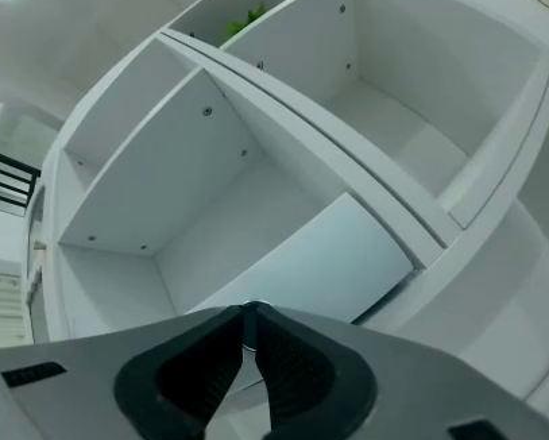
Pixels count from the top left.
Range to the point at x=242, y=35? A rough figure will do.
20 cm
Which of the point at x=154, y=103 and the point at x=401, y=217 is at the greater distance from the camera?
the point at x=154, y=103
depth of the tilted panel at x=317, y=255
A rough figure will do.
12 cm
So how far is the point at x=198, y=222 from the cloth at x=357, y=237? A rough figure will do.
no cloth visible
